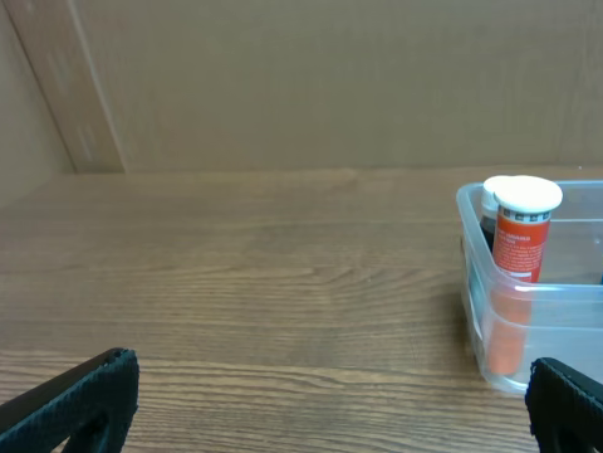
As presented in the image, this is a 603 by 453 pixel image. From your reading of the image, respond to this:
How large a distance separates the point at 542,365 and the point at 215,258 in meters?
0.382

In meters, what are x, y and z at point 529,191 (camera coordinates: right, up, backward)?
(0.123, 0.019, -0.210)

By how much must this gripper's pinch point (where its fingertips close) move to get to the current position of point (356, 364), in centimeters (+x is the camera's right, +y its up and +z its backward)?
(3.4, -6.7, -20.3)

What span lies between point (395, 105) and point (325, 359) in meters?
0.385

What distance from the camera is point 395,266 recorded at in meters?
0.394

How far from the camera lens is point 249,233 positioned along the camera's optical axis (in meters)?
0.481

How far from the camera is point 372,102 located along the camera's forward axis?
563mm

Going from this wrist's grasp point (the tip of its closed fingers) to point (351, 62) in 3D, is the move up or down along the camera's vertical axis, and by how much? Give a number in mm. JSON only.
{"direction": "up", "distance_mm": 253}

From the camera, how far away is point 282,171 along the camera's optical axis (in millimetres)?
632

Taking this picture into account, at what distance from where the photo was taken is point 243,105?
59.9 cm

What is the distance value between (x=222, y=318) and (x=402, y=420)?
173mm

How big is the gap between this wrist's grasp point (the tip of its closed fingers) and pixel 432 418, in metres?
0.197

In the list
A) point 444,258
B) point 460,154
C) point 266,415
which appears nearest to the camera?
point 266,415

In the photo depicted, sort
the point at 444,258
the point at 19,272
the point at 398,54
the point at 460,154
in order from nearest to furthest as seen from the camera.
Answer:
the point at 444,258 < the point at 19,272 < the point at 398,54 < the point at 460,154

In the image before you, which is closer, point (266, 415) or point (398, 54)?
point (266, 415)

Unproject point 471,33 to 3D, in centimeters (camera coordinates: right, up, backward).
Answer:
(21.5, 24.4, -49.7)

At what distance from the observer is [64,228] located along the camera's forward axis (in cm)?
54.2

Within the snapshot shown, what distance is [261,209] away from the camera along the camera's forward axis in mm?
529

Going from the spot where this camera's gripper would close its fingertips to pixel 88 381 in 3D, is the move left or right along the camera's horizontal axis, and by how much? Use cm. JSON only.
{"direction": "left", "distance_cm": 4.7}

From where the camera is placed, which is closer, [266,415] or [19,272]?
[266,415]

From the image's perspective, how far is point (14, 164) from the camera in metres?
0.638

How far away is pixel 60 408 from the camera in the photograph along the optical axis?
0.073 meters

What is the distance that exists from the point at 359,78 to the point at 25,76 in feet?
1.660

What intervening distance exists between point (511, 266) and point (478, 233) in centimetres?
3.7

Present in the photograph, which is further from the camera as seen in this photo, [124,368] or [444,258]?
[444,258]

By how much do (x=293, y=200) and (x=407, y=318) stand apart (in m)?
0.257

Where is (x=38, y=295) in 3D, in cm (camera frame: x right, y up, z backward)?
(-25.9, -6.8, -42.0)
